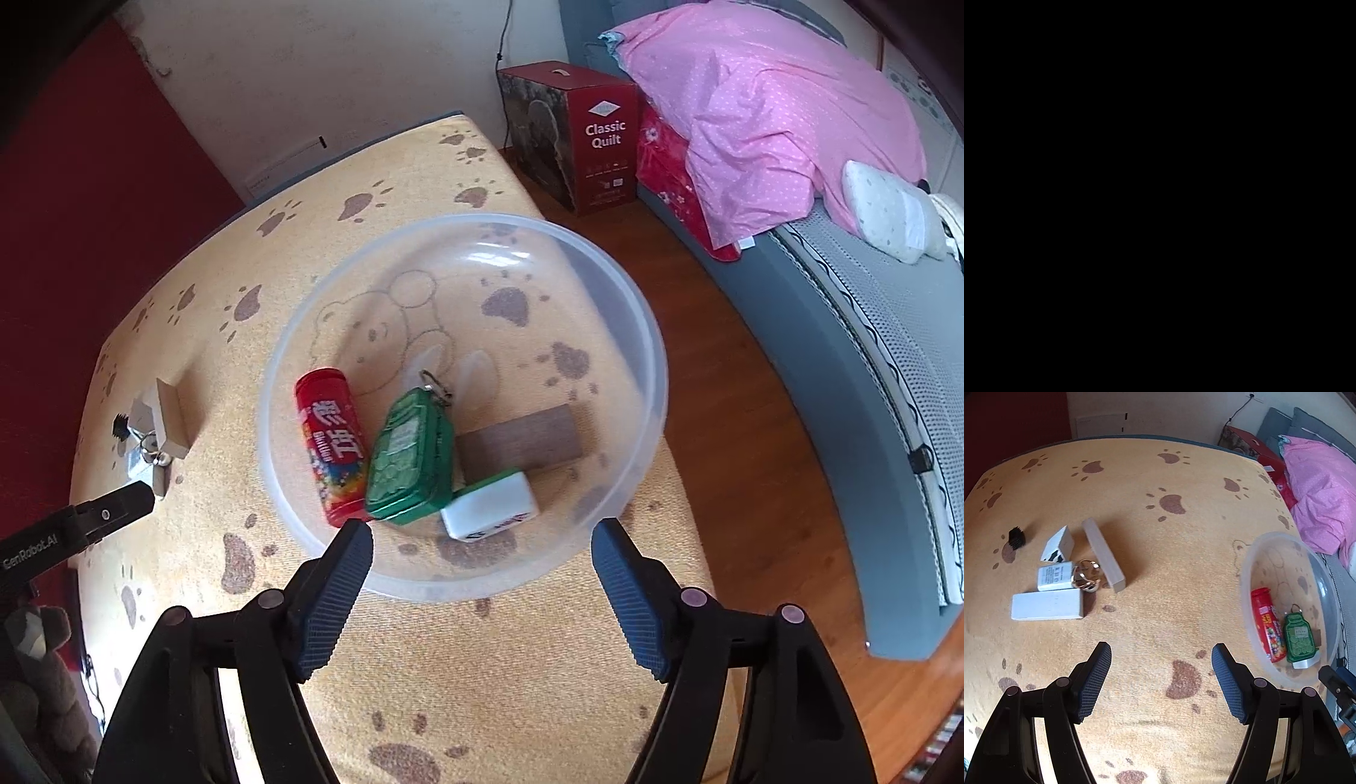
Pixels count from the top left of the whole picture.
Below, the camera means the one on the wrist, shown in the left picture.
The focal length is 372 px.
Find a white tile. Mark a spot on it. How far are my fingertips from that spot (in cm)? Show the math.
Where the fingertips would meet: pixel (487, 527), depth ≈ 12.9 cm
White tile: pixel (492, 513), depth ≈ 15.4 cm
Ahead = object depth − fingertip depth = 15.4 − 12.9 = 2.5 cm
Right of the fingertips ≈ 0.2 cm
Down from the fingertips ≈ 0.1 cm
Straight-line distance = √(ahead² + right² + down²) = √(2.5² + 0.2² + 0.1²) = 2.5 cm
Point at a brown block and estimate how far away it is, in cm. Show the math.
Pixel: (521, 443)
Opposite edges: (511, 419), (526, 472)
Apparent span = √((526 − 511)² + (472 − 419)²) = 55 px
Actual span ≈ 2.7 cm
Depth = focal length × actual span ÷ apparent span = 372 × 2.7 ÷ 55 = 18.3 cm
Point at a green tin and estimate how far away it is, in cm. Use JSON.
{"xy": [413, 464], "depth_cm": 15.5}
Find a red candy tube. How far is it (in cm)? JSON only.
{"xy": [331, 443], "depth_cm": 18.2}
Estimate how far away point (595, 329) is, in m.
0.207
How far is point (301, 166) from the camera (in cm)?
118.6
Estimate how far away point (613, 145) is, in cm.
94.6
